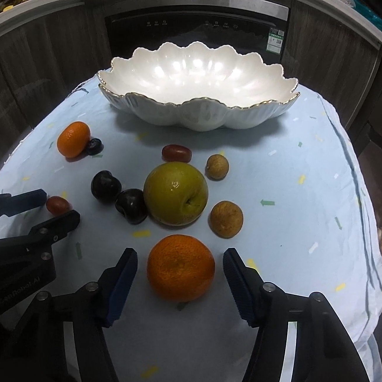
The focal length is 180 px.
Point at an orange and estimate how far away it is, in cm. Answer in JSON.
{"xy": [181, 267], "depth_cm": 9.4}
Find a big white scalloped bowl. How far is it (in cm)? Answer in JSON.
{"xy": [198, 118], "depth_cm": 14.8}
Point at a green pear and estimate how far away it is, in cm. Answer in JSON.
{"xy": [176, 192], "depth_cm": 11.6}
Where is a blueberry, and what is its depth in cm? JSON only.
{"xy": [94, 146], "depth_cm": 18.8}
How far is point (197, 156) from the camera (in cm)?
18.5
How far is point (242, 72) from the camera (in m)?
0.257
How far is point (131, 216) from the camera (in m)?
0.138
